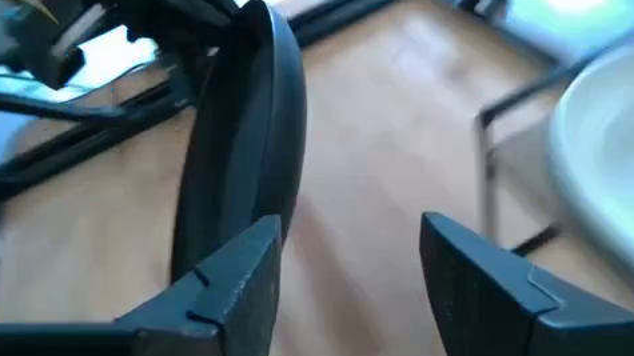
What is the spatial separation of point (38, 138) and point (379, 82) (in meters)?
0.570

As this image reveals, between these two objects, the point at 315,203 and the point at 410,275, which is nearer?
the point at 410,275

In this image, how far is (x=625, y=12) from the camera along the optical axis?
0.532 meters

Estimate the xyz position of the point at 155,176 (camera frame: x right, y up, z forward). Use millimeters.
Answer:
(-221, 2, 588)

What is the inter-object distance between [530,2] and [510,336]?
2.140ft

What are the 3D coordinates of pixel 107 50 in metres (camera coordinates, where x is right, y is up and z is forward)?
(-0.427, 0.261, 0.859)

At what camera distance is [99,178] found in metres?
0.621

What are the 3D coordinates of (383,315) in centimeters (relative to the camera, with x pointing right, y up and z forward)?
(5.9, -12.1, 38.9)

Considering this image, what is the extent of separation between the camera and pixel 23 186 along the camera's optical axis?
648 mm

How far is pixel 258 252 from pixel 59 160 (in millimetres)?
684

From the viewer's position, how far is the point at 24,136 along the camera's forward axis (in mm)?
726

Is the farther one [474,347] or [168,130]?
[168,130]

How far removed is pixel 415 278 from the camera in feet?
1.315

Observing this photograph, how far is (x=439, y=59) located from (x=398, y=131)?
0.135 m

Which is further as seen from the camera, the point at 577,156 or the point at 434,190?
the point at 434,190

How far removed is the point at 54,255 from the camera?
54.9cm

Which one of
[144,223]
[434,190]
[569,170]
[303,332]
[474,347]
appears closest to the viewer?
[474,347]

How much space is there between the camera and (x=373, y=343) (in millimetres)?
376

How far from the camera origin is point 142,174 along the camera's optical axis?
1.969 ft

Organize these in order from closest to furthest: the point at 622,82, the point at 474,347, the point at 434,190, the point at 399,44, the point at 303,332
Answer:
the point at 474,347 → the point at 622,82 → the point at 303,332 → the point at 434,190 → the point at 399,44

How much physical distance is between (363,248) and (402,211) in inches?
2.21

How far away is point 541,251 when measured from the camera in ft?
1.255

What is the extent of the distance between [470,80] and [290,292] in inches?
13.17
